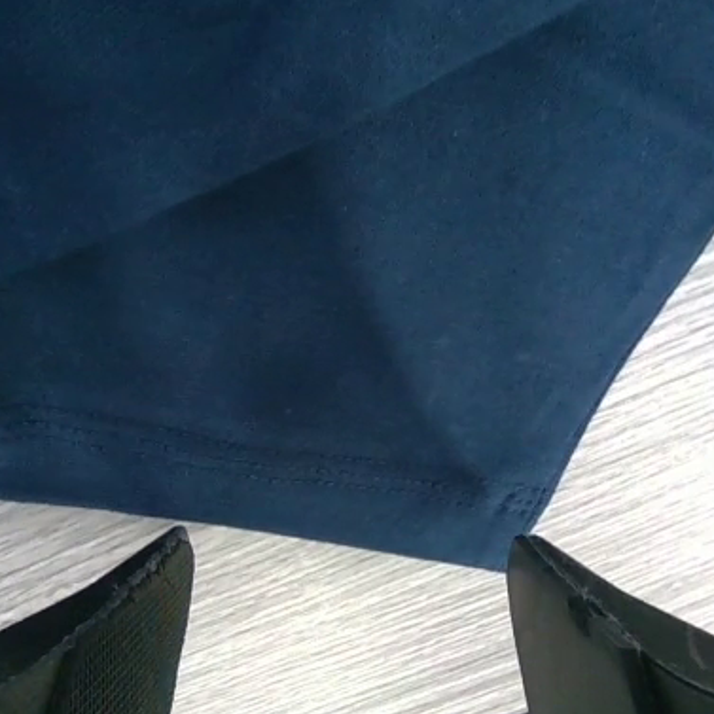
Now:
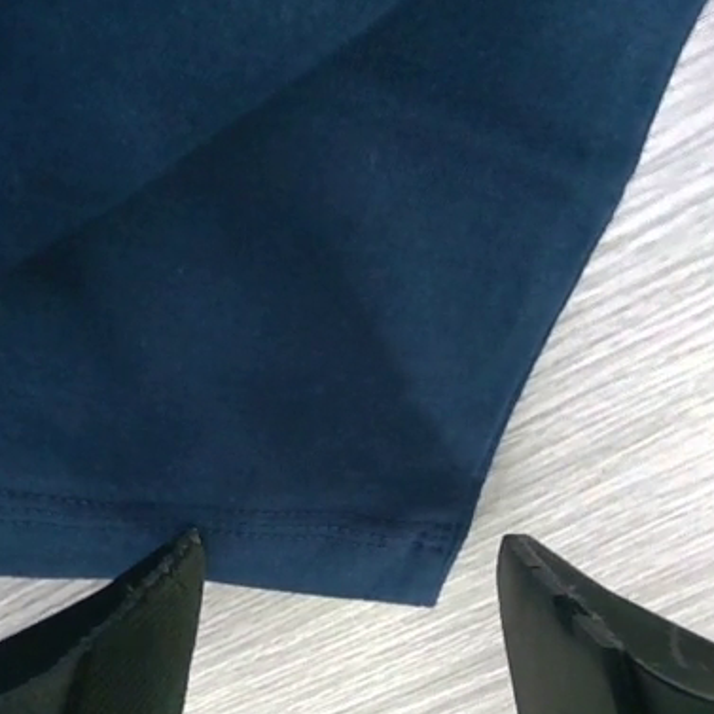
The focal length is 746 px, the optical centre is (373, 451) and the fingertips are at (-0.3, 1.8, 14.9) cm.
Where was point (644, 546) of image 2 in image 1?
[695, 536]
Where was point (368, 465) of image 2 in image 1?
[473, 422]
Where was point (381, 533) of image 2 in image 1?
[472, 492]
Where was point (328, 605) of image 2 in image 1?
[403, 569]
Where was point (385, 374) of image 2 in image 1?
[508, 330]
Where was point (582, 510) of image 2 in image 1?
[648, 494]
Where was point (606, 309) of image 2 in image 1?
[711, 299]
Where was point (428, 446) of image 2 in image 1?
[532, 407]
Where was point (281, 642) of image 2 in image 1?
[345, 608]
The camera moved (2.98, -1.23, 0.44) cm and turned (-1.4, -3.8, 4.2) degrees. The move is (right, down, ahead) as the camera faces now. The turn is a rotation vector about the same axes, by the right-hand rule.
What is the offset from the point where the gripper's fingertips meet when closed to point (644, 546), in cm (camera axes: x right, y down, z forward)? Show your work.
Match in image 1: (695, 536)
Lens distortion: small
With the camera's turn undone = (695, 536) rotated by (1.4, 3.8, -4.2) degrees = (760, 494)
Shift in x = 760 - 644 = 116 px
Pixels from centre = 760 - 373 = 387 px
Depth = (focal length × move right - pixels from centre × move ahead) / shift = (746 × 2.98 - 387 × 0.44) / 116 = (2223.08 - 170.28) / 116 = 2052.8 / 116 = 17.7 cm
Right of the camera = (x - centre x) × depth / focal length = (644 - 373) × 17.7 / 746 = 6.4 cm
Down from the camera = (y - centre y) × depth / focal length = (546 - 451) × 17.7 / 746 = 2.3 cm
Offset = (right, down, depth) - fingertips = (6.4, 2.3, 17.7) - (-0.3, 1.8, 14.9) = (6.7, 0.5, 2.8) cm
Between the fingers? no
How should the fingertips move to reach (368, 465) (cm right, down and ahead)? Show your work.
Match in image 1: (473, 422)
Lens distortion: small
With the camera's turn undone = (473, 422) rotated by (1.4, 3.8, -4.2) degrees = (521, 394)
Shift in x = 521 - 368 = 153 px
Pixels from centre = 521 - 373 = 148 px
Depth = (focal length × move right - pixels from centre × move ahead) / shift = (746 × 2.98 - 148 × 0.44) / 153 = (2223.08 - 65.12) / 153 = 2157.96 / 153 = 14.1 cm
Right of the camera = (x - centre x) × depth / focal length = (368 - 373) × 14.1 / 746 = -0.1 cm
Down from the camera = (y - centre y) × depth / focal length = (465 - 451) × 14.1 / 746 = 0.3 cm
Offset = (right, down, depth) - fingertips = (-0.1, 0.3, 14.1) - (-0.3, 1.8, 14.9) = (0.2, -1.5, -0.8) cm
Between the fingers? maybe
